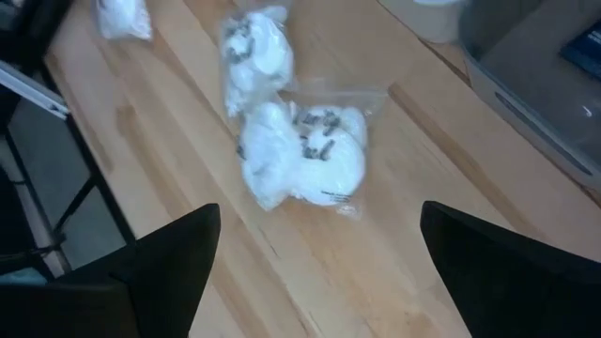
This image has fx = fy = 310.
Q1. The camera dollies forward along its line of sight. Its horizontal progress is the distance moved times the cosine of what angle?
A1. approximately 65°

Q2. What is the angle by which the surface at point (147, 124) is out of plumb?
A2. approximately 90°

